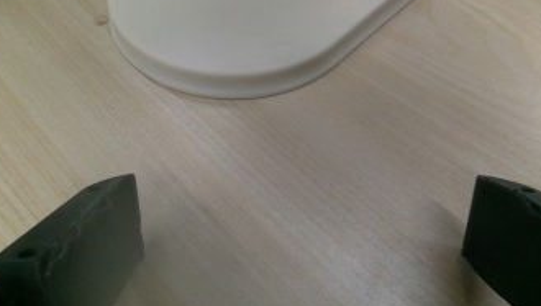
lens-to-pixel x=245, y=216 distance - 10.7 centimeters
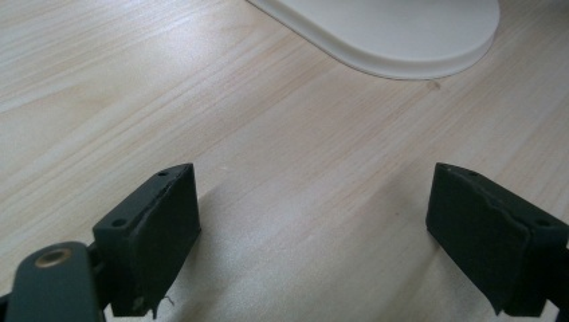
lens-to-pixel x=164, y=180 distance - 7.6 centimeters
